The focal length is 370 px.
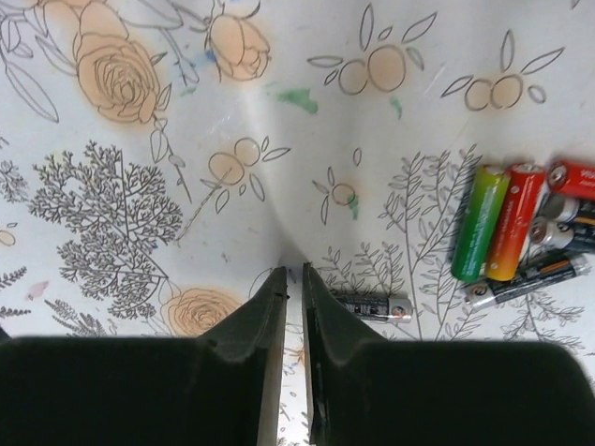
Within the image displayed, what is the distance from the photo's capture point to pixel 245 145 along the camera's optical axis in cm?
12.3

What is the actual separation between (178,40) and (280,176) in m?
0.052

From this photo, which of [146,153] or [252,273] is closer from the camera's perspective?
[146,153]

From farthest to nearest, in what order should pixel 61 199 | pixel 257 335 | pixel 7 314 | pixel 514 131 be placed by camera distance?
pixel 7 314 → pixel 61 199 → pixel 514 131 → pixel 257 335

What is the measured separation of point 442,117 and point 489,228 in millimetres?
41

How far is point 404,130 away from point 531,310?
99mm

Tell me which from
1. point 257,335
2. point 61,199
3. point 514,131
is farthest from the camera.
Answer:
point 61,199

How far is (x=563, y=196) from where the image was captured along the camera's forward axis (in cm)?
11.9

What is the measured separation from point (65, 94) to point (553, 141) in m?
0.157

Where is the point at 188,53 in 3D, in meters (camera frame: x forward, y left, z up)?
(0.109, 0.032, 0.050)

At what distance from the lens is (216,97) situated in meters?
0.116

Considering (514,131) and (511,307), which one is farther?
(511,307)

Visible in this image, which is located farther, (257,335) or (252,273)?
(252,273)

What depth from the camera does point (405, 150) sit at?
121 mm

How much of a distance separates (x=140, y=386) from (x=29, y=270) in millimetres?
164

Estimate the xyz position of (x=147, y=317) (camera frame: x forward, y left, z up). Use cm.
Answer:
(17.0, 7.0, -4.4)

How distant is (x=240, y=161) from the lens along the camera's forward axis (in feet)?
0.415

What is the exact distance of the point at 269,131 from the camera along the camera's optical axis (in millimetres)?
120

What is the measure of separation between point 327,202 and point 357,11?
0.060 metres

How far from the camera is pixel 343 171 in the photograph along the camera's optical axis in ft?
0.414

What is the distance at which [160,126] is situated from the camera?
0.122 metres

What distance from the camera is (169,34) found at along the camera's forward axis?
10.7 cm

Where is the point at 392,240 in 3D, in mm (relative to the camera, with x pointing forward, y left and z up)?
(139, -36, -7)
